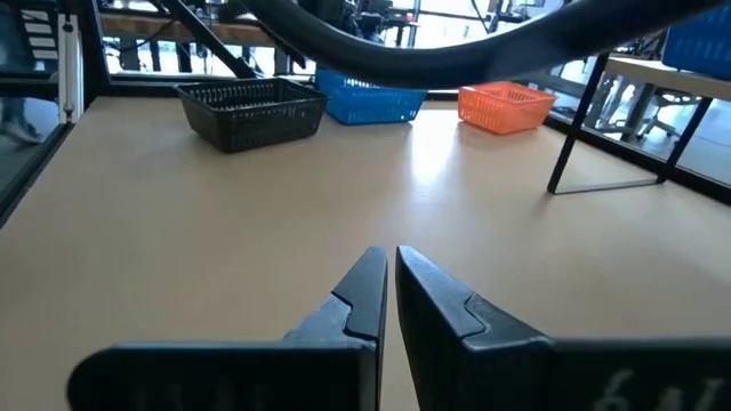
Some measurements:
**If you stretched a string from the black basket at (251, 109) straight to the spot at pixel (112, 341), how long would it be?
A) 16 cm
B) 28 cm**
B

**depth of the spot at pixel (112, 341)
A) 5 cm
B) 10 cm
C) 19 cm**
C

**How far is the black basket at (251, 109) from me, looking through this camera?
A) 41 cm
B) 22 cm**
A

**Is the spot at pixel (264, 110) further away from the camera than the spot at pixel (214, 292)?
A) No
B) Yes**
B

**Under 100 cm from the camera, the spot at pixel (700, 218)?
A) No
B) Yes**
B

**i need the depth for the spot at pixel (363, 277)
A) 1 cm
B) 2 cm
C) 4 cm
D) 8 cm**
D

